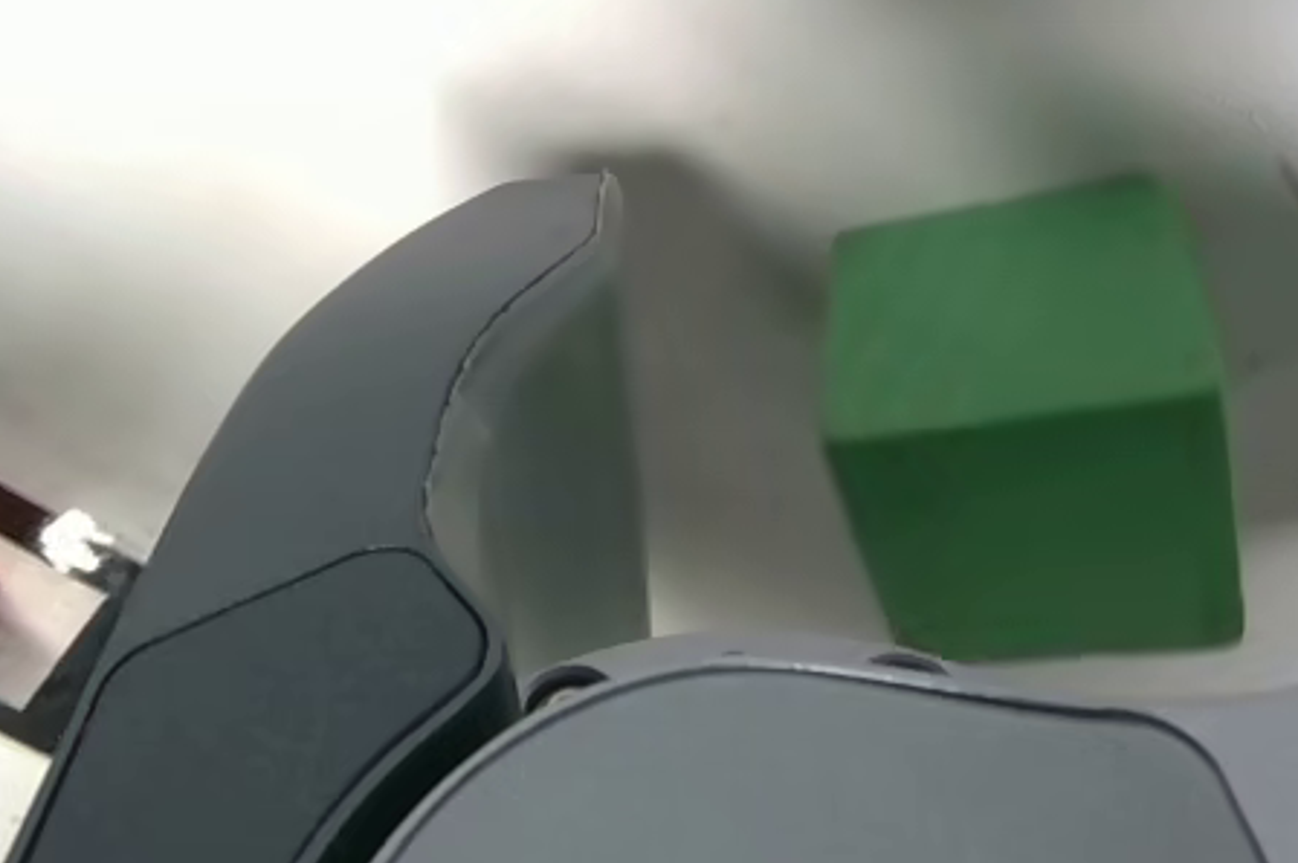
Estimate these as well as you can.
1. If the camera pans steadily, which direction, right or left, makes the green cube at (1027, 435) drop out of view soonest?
left
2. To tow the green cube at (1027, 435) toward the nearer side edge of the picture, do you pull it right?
yes
